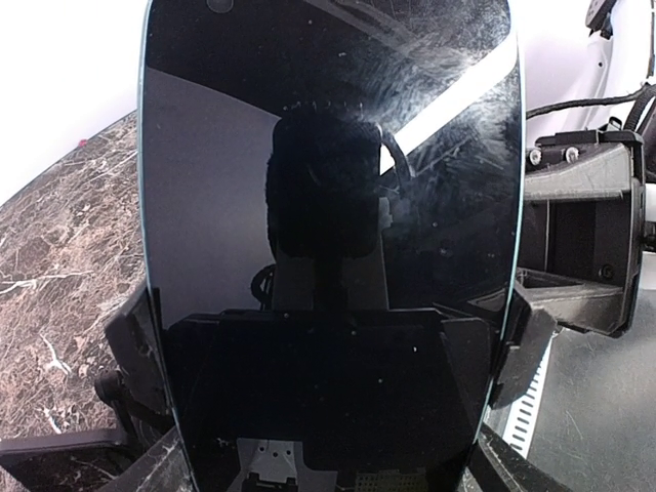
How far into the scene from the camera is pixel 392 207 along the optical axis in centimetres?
6.1

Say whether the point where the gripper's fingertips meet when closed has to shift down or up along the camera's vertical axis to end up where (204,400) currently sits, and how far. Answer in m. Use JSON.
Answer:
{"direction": "up", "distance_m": 0.020}

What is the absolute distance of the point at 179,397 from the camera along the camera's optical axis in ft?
0.23

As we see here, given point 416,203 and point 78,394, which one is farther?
point 78,394

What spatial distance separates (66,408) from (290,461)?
0.34 m

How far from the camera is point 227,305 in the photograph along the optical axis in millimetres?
65

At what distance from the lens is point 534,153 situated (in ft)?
0.47

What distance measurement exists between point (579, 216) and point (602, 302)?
0.05m

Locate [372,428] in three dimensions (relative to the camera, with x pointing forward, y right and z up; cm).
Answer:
(7.0, 1.2, -4.0)

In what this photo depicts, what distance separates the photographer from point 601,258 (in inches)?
4.97

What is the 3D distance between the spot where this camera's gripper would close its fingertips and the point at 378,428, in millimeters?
29

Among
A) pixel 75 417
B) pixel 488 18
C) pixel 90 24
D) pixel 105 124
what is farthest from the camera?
pixel 105 124

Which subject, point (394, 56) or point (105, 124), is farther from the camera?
point (105, 124)

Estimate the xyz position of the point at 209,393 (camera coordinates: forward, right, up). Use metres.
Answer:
(0.069, -0.024, -0.032)

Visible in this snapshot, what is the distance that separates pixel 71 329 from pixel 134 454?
316mm

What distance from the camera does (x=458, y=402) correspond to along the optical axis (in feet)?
0.22

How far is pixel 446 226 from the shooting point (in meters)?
0.06

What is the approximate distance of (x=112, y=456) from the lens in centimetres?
9.8

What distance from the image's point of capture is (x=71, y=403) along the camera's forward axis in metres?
0.28

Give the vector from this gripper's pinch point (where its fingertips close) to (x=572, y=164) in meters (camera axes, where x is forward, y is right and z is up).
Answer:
(0.012, 0.091, 0.085)

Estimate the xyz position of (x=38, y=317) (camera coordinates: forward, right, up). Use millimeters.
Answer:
(328, -344, -86)

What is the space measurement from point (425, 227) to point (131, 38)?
0.75 metres

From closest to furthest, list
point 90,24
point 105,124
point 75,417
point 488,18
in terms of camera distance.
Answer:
point 488,18
point 75,417
point 90,24
point 105,124

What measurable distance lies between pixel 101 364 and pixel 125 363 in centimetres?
32.5

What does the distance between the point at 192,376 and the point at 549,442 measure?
0.41m

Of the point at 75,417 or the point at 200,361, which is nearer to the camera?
the point at 200,361

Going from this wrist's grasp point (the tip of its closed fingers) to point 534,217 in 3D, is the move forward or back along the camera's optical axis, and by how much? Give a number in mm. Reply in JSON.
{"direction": "forward", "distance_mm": 68}
